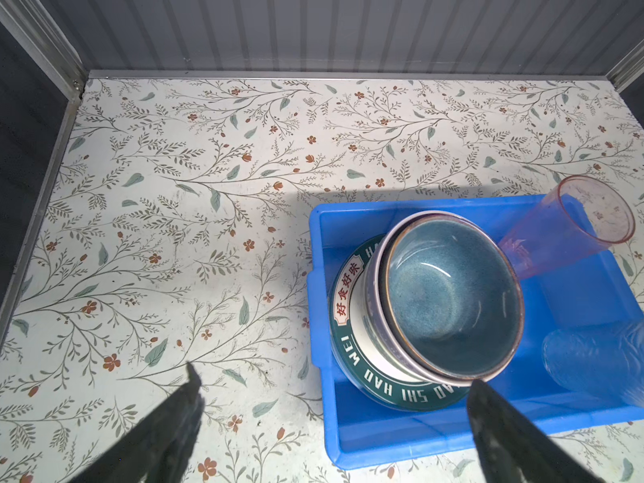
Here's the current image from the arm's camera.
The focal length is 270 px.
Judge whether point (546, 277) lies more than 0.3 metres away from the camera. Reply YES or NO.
YES.

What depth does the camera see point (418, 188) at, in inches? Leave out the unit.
18.2

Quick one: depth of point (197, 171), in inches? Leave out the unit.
17.6

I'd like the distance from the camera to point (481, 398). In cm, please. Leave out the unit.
8.4

